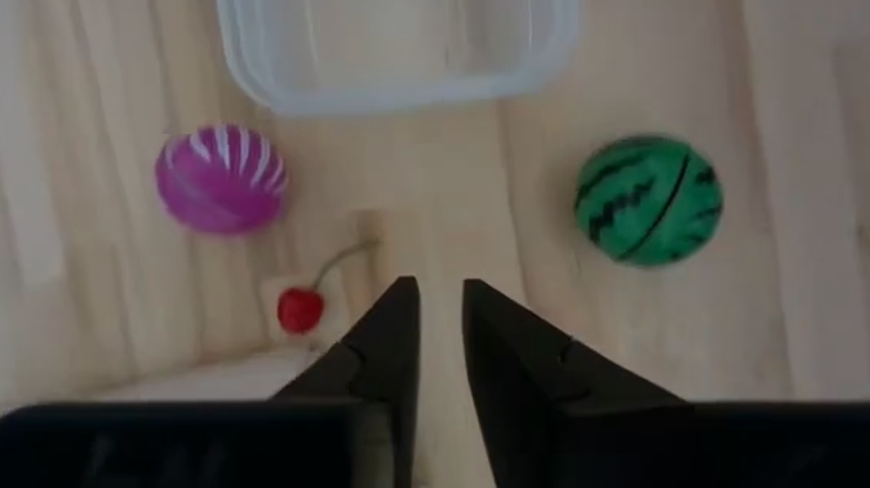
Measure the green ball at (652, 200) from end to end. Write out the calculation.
True size ≈ 6.3 cm
Edges: (576, 200), (722, 200)
Apparent size = 722 - 576 = 146 px
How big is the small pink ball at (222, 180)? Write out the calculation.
True size ≈ 5.7 cm
Edges: (159, 193), (285, 168)
Apparent size = sqrt((285 - 159)^2 + (193 - 168)^2) = 128 px
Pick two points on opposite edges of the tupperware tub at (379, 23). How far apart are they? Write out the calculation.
True size ≈ 12.9 cm
Edges: (220, 26), (576, 26)
Apparent size = 576 - 220 = 356 px
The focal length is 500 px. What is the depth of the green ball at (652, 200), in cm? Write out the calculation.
Depth = focal length * true size / apparent size = 500 * 6.3 / 146 = 21.6 cm
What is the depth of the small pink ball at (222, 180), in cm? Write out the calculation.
Depth = focal length * true size / apparent size = 500 * 5.7 / 128 = 22.3 cm
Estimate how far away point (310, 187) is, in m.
0.262
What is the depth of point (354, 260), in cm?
26.4
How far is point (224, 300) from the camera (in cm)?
26.2
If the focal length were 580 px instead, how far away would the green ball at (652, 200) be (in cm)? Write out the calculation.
Depth = focal length * true size / apparent size = 580 * 6.3 / 146 = 25.0 cm
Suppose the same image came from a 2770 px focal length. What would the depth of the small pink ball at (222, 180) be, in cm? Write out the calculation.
Depth = focal length * true size / apparent size = 2770 * 5.7 / 128 = 123.4 cm
